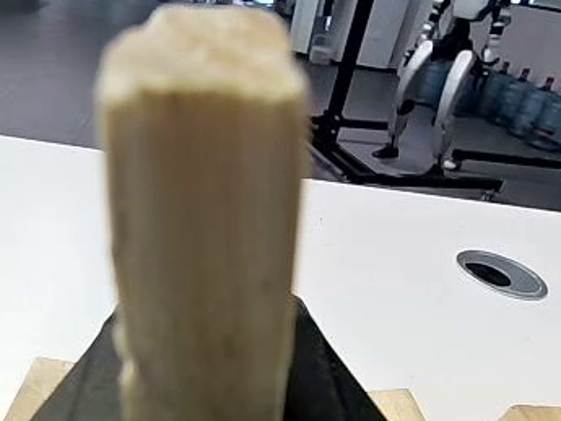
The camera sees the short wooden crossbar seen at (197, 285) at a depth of 4.8 cm.
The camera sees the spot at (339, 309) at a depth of 27.9 cm.
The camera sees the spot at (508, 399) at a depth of 24.5 cm.
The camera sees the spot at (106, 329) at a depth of 6.2 cm.
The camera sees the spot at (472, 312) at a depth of 30.8 cm.
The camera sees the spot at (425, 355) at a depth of 26.1 cm.
